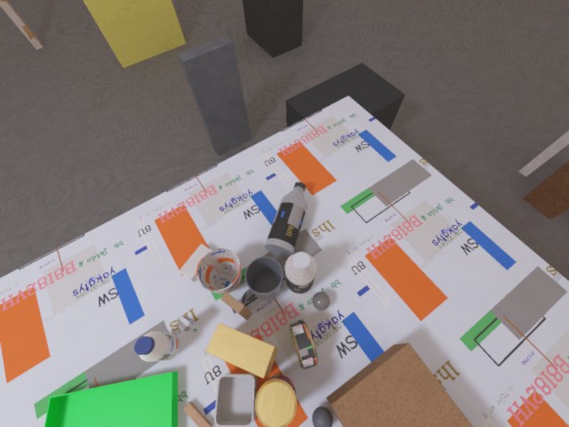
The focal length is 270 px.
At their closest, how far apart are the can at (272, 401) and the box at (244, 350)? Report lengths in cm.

0.7

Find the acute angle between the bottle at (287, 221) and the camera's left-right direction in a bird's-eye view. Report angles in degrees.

73

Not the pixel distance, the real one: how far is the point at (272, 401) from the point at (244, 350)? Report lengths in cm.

8.6

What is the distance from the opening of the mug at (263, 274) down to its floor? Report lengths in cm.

8.1

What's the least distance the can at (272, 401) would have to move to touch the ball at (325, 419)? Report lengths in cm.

3.6

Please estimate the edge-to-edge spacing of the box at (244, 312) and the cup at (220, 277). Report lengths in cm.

0.8

